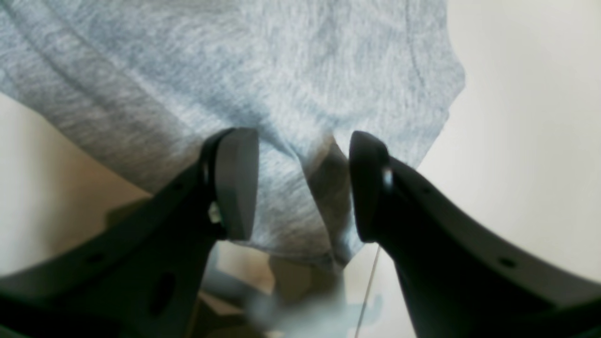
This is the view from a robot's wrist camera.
> What's the camera's distance to the shirt seen at (282, 71) in cm?
11.2
> What's the camera's distance to the surface at (390, 289) in cm?
14.4
> What's the camera's distance to the surface at (258, 196) in cm?
10.8
